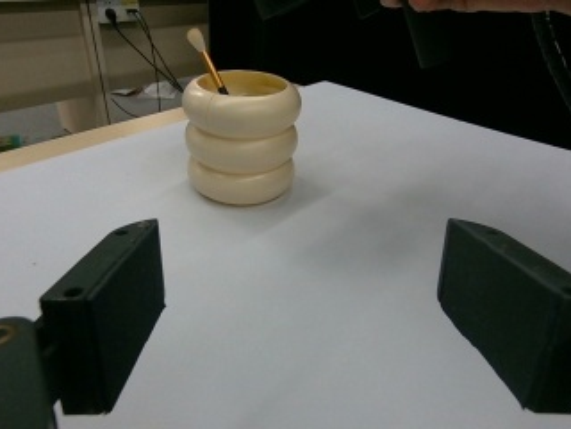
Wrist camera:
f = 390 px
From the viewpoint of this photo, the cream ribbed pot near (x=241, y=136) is 309mm away.
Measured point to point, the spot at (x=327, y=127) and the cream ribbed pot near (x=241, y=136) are 244mm apart.
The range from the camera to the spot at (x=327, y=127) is 528mm.
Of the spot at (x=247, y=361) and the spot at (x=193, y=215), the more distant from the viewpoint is the spot at (x=193, y=215).
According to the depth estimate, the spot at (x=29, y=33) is 1327mm from the camera.
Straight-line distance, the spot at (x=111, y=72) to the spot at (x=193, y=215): 1500mm.
